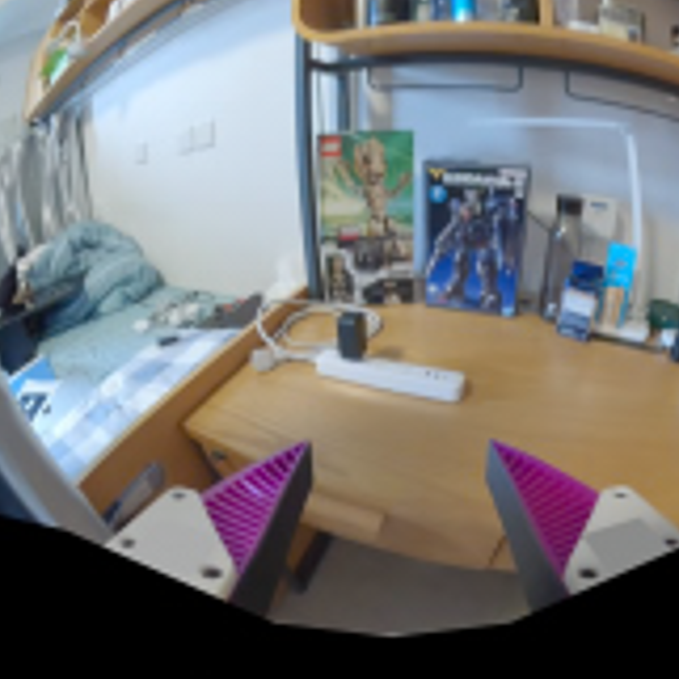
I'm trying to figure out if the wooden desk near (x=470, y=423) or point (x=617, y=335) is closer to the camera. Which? The wooden desk near (x=470, y=423), I think.
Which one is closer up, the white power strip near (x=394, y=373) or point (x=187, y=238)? The white power strip near (x=394, y=373) is nearer.
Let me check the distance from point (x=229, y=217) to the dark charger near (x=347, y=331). roughly 0.776 metres
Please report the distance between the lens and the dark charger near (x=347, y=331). Roughly 0.550 metres.
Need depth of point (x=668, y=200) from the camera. 0.516 metres.
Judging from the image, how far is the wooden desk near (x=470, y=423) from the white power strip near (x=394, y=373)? Somewhere around 0.134 metres.
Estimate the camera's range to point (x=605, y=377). Its depth is about 0.483 metres.
